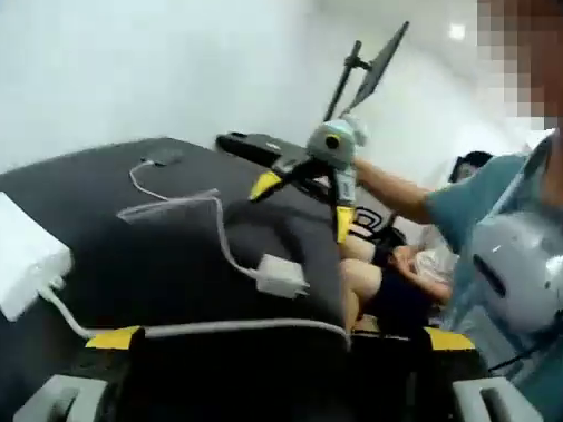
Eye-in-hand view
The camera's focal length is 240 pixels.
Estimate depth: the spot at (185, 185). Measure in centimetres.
About 46.7 centimetres

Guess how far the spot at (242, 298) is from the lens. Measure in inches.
About 9.4 inches

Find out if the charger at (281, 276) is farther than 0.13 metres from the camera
Yes

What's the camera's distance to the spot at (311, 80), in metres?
About 2.167 metres

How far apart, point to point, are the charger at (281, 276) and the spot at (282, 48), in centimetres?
About 196.0 centimetres

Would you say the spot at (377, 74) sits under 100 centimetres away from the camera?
Yes

